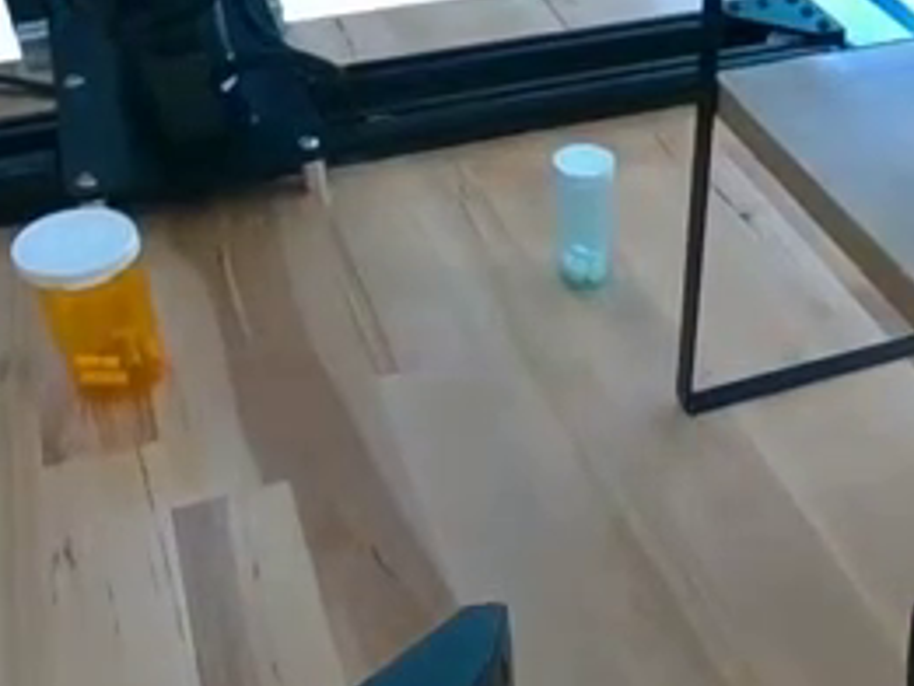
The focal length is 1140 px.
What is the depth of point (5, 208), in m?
0.541
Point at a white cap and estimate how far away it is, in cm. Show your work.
Pixel: (75, 246)
Opposite edges: (12, 248), (138, 248)
Size in pixels = 138 - 12 = 126 px
Real size ≈ 4.7 cm
Depth = focal length × real size / size in pixels = 1140 × 4.7 / 126 = 42.5 cm
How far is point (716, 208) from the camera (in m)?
0.574
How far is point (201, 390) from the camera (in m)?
0.466
